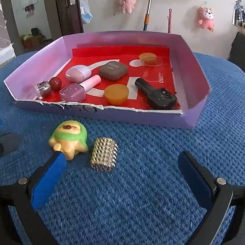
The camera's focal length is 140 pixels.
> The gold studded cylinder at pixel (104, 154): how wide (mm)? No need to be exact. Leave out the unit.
27
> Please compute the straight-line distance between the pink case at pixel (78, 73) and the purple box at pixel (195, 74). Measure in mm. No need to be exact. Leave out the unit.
201
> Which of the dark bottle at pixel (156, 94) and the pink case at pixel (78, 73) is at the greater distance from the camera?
pink case
